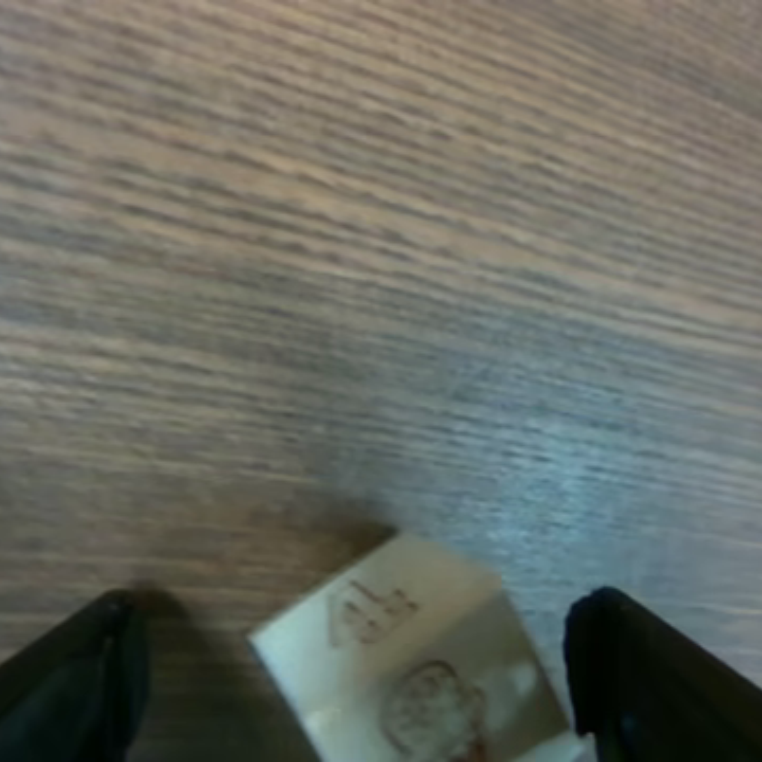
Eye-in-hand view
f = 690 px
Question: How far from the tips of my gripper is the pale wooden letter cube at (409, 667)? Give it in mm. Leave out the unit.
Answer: 11

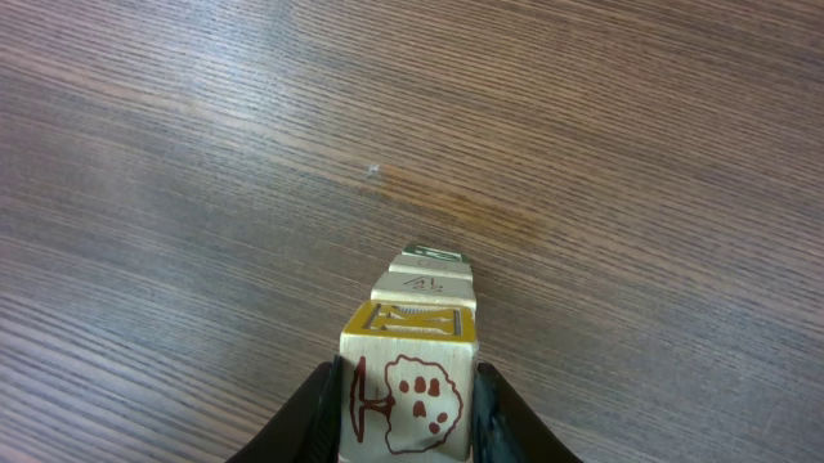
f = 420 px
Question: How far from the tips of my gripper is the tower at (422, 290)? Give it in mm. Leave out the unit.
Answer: 36

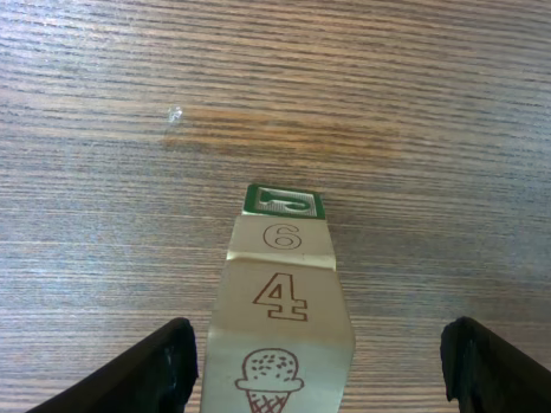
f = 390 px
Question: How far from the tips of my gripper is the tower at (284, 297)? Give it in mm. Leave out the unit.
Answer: 15

